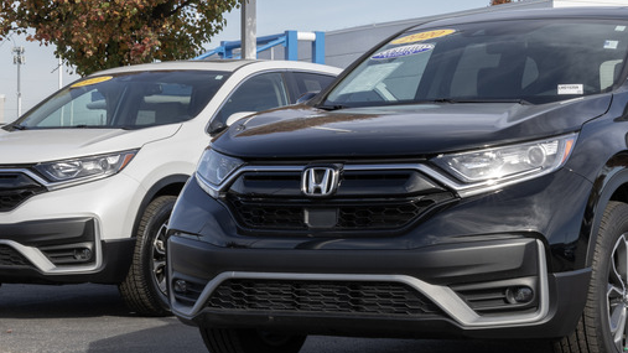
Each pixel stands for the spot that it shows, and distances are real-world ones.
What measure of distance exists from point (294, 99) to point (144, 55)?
10131mm

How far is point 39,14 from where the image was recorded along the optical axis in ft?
67.4

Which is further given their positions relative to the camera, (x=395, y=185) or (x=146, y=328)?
(x=146, y=328)

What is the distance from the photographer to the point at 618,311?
594cm

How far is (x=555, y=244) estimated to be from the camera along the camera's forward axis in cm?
545

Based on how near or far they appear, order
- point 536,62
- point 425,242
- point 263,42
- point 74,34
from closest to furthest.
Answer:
point 425,242, point 536,62, point 74,34, point 263,42

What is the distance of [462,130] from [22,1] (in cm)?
1570

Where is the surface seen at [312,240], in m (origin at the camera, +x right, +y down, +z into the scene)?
(0.00, 0.27, 5.58)

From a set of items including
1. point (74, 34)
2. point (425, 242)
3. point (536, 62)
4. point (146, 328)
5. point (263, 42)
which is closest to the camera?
point (425, 242)

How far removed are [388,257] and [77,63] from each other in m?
16.6

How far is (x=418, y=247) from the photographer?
5.39 meters

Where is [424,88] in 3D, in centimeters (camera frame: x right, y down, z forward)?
(56, -45, 692)

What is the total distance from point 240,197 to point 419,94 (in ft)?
4.63

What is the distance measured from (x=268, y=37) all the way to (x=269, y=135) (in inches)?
820

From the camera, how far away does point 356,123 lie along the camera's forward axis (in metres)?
6.00

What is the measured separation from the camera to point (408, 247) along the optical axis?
540 centimetres

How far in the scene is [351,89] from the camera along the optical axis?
7.16 metres

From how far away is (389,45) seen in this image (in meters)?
7.50

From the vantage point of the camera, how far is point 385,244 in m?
5.44

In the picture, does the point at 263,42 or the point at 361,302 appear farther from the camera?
the point at 263,42

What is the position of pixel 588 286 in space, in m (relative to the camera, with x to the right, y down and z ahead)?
(1.15, 0.46, 5.64)

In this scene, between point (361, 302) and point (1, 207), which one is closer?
point (361, 302)

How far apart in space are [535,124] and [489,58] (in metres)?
1.28
